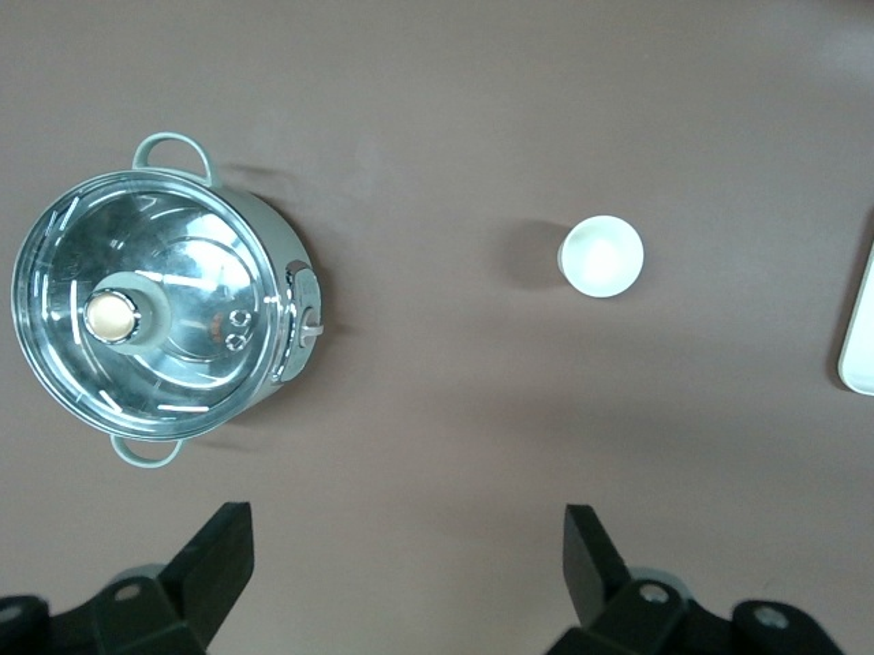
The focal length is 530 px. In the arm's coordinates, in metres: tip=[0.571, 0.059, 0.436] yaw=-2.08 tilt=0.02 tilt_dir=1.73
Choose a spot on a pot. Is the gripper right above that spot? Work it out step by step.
Pot: at (126, 296)
Spot straight below the gripper: (439, 348)
Offset right in the picture ≈ -0.242 m
Offset up in the picture ≈ 0.071 m
Picture right, in the arm's axes = (cos(yaw), sin(yaw)) = (cos(-2.08), sin(-2.08)) = (-0.487, -0.873)
Picture up, in the arm's axes = (-sin(yaw), cos(yaw)) = (0.873, -0.487)
Move = offset right × picture right + offset up × picture up = -0.242 × (-0.487, -0.873) + 0.071 × (0.873, -0.487) = (0.180, 0.177) m
New position = tip + move = (0.571, 0.059) + (0.180, 0.177) = (0.751, 0.236) m
Length of the move = √(0.180² + 0.177²) = 0.252 m
Lined up (within 0.02 m)? 0.252 ≥ 0.02, so no
